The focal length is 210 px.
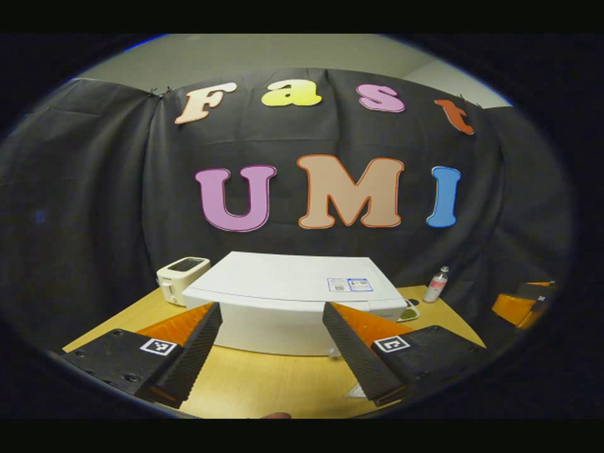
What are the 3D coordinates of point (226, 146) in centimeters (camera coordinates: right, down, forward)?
(-26.6, -33.6, 64.0)

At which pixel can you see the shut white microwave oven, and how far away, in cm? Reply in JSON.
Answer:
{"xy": [297, 302], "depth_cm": 31.4}

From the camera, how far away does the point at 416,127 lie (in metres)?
0.55

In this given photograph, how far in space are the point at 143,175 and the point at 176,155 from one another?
20.2cm

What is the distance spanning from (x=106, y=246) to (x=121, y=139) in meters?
0.52

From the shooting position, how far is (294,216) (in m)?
0.66

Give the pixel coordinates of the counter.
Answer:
(260, 384)

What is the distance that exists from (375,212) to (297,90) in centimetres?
58.9

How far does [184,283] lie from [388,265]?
2.335 feet

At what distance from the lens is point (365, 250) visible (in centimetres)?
67.7

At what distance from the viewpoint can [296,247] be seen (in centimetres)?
67.7

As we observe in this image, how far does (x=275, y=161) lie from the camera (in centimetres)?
63.4

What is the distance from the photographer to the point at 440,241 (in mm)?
657

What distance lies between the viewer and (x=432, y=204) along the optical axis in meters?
0.63

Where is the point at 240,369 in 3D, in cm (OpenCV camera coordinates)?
(-12.3, 37.0, 32.9)

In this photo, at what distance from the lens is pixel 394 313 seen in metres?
0.30

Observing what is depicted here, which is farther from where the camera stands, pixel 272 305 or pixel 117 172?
pixel 117 172

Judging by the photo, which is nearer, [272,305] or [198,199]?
[272,305]

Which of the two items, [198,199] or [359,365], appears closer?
[359,365]
